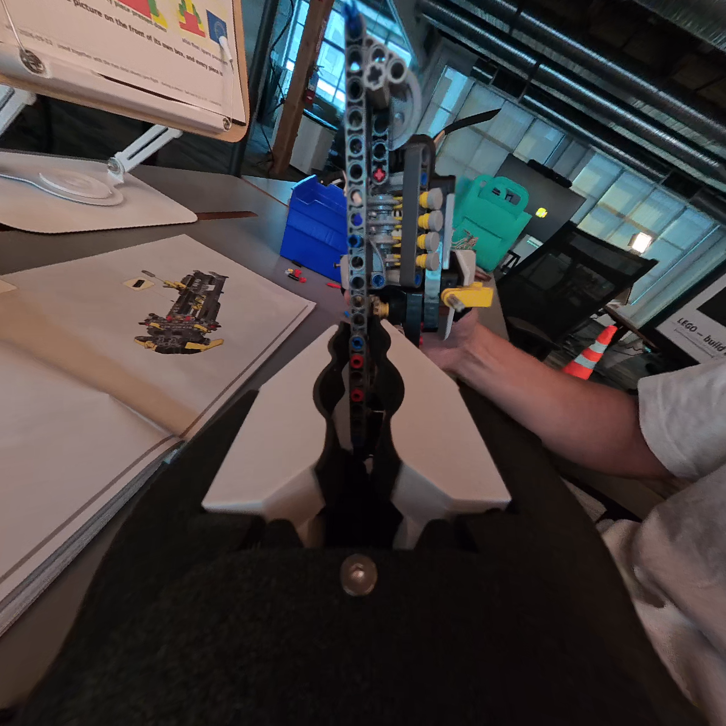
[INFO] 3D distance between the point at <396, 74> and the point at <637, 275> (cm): 130.3
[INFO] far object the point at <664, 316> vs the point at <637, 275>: point at <637, 275>
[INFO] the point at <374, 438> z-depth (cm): 14.7
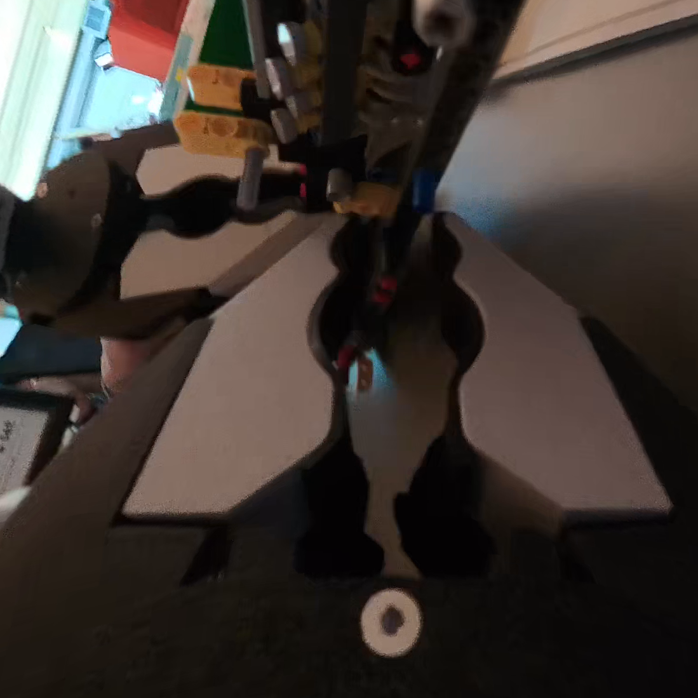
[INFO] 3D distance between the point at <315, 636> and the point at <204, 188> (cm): 18.0
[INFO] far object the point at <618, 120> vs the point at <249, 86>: point at <618, 120>
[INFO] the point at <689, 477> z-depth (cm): 6.6
